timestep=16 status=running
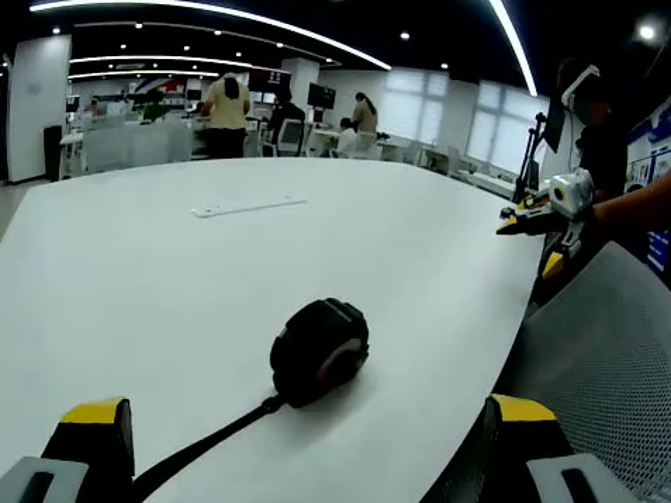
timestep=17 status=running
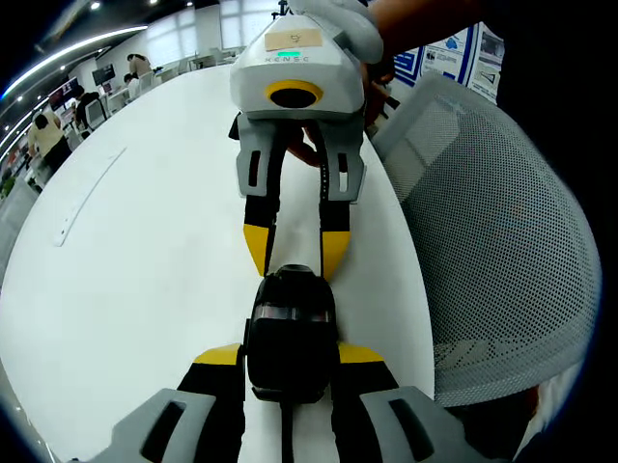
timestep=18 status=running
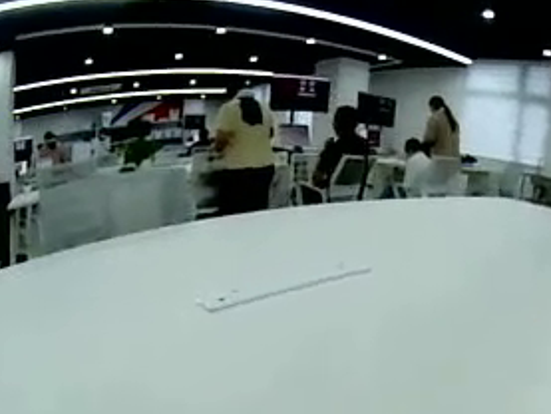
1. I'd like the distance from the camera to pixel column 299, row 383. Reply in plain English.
Around 0.38 m.
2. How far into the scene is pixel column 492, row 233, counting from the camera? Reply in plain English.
Roughly 1.07 m from the viewpoint.
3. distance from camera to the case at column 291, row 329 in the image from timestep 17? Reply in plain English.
About 0.09 m from the camera.
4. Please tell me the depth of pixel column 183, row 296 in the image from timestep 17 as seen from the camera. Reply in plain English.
0.18 m from the camera.
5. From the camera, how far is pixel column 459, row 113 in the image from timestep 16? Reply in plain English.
Estimated at 5.31 m.
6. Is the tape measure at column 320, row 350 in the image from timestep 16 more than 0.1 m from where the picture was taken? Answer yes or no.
Yes.
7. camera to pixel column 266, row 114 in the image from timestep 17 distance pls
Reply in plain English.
Estimated at 0.12 m.
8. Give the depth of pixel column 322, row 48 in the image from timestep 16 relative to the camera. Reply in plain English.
Somewhere near 5.55 m.
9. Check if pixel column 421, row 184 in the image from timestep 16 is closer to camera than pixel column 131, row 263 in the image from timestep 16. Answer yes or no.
No.
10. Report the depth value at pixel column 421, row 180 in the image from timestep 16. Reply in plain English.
Roughly 1.53 m.
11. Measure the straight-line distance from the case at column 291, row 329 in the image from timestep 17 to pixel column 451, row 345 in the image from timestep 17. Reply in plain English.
My estimate is 0.19 m.
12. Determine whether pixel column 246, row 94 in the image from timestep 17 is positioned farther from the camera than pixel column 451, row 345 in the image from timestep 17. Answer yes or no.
No.
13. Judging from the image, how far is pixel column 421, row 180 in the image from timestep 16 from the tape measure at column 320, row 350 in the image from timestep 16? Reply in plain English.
About 1.47 m, straight-line.
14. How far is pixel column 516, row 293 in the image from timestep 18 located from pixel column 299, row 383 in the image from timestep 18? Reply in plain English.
I'd say 0.44 m.
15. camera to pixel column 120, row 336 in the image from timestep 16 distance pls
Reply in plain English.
Close to 0.25 m.
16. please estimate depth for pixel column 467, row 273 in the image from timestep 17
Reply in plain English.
Its depth is about 0.17 m.
